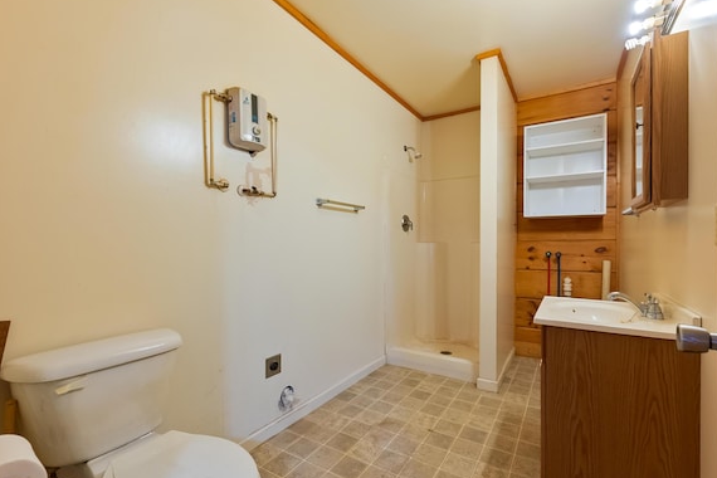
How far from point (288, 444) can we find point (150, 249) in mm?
1195

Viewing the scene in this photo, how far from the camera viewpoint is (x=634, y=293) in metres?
2.10

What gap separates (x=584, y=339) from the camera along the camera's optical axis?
117cm

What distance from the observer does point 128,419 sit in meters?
1.09

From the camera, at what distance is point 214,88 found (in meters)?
1.55

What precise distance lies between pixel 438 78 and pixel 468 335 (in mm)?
2309

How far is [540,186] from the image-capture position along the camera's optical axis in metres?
3.01

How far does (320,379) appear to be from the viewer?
2.14m

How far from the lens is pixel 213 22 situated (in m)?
1.56

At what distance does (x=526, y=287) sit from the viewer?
308 centimetres

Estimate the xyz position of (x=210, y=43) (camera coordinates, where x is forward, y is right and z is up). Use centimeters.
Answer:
(154, -66, 87)

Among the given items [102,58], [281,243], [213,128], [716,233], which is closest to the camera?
[716,233]

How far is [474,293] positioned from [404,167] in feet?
4.50

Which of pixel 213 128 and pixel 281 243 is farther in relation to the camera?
pixel 281 243

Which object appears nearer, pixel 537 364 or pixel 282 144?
pixel 282 144

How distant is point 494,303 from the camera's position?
2339 mm

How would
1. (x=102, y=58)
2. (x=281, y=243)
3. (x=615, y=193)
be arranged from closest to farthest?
(x=102, y=58)
(x=281, y=243)
(x=615, y=193)

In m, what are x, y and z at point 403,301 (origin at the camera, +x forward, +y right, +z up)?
(3.09, 0.43, -0.59)

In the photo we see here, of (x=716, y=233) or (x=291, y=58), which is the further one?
(x=291, y=58)

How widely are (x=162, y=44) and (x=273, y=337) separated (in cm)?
142

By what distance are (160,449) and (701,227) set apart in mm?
1913

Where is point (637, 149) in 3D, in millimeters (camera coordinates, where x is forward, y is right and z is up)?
(1627, 1397, 447)

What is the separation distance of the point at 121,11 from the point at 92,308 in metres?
1.07
